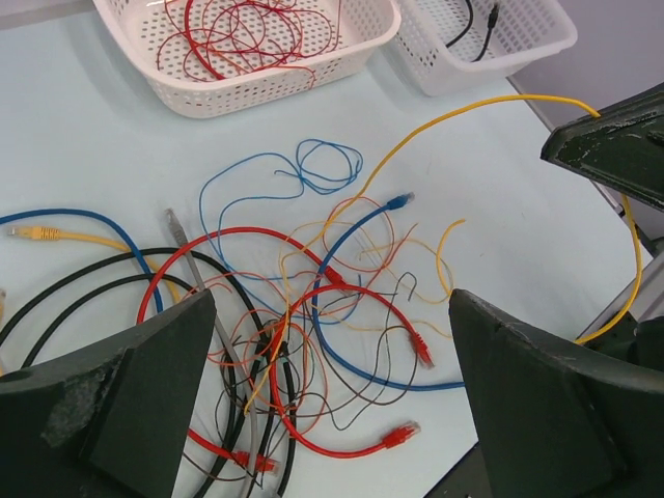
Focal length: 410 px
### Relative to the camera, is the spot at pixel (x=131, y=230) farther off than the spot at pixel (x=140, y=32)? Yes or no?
no

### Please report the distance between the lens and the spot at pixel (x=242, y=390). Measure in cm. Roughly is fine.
40

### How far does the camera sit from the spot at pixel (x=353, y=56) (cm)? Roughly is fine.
51

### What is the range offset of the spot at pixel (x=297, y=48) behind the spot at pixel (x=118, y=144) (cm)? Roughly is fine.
11

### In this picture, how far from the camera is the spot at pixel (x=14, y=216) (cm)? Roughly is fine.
40

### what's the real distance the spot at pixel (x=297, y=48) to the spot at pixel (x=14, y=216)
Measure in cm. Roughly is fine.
41

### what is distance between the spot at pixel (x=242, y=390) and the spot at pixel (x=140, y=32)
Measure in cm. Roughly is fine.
46

